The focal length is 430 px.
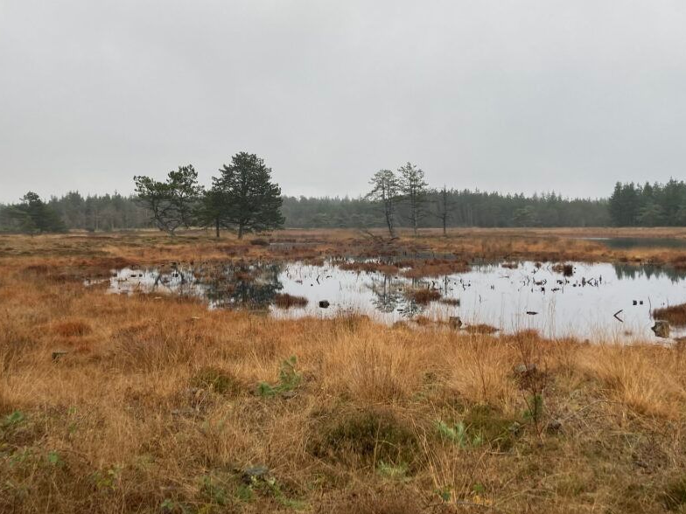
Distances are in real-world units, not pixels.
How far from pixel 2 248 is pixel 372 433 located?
1760 inches

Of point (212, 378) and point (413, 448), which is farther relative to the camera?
point (212, 378)

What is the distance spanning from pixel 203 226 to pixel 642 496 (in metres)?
58.3

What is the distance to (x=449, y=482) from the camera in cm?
320

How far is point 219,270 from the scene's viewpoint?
1033 inches

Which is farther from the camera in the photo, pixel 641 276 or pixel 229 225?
pixel 229 225

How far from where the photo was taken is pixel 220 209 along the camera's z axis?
52457 millimetres

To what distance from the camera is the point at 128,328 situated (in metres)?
9.97

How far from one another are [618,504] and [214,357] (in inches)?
234

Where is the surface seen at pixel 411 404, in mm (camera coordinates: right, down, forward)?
(786, 1671, 4963)

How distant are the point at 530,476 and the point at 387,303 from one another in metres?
12.3

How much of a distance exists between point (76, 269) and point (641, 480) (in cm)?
2806

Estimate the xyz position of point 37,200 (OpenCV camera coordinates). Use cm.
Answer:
(-4778, -891, 6691)

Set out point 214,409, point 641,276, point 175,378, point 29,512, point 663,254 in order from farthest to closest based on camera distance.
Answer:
point 663,254 > point 641,276 > point 175,378 > point 214,409 > point 29,512

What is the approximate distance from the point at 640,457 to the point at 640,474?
38cm

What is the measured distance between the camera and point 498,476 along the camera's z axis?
135 inches

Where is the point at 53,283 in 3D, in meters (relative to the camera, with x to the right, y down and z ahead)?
(-12.46, 1.12, 18.67)

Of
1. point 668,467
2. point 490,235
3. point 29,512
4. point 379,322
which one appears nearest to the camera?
point 29,512

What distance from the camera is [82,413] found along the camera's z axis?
4.43 m

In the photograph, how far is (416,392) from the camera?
5.35 meters

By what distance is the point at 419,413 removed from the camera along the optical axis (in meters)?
4.69

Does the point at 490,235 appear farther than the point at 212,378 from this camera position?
Yes

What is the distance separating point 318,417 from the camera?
453cm
